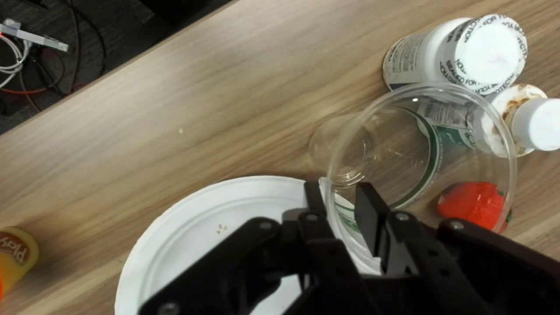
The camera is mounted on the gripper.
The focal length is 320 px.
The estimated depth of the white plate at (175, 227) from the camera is 23.2 cm.
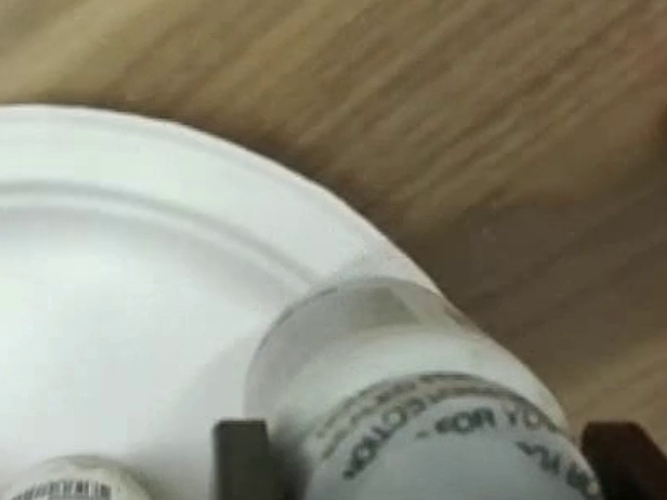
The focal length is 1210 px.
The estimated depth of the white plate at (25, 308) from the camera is 26.2 cm.
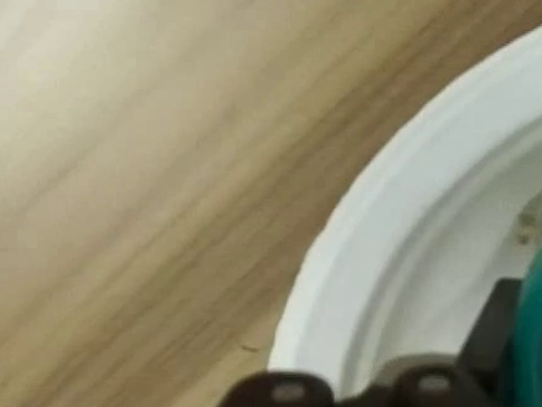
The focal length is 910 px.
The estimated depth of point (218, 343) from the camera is 22.0 cm.
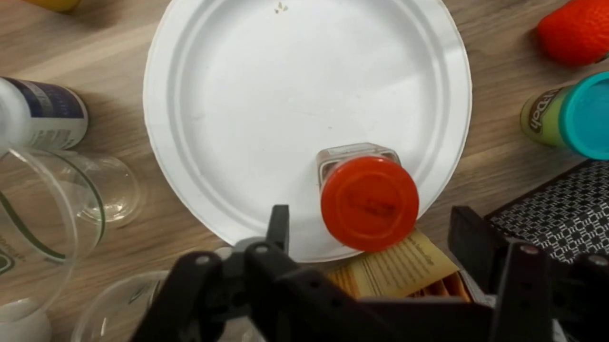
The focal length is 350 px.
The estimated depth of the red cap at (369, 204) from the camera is 15.3 cm.
